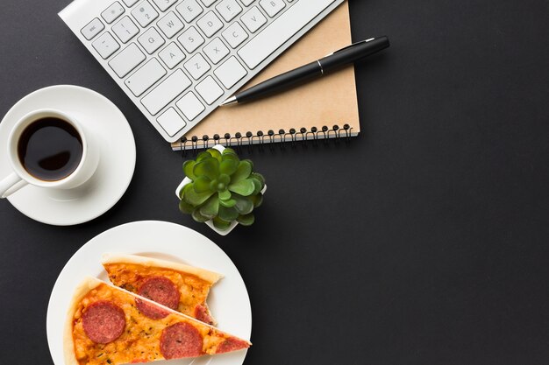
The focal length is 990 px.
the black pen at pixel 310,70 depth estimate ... 75.9 centimetres
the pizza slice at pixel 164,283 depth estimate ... 74.9 centimetres
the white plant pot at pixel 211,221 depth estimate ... 73.2 centimetres
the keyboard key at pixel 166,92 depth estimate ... 75.2 centimetres
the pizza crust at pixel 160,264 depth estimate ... 74.2 centimetres
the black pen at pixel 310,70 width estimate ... 1.0 centimetres
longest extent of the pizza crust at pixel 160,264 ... 9.0 centimetres
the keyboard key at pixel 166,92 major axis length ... 3.9 centimetres
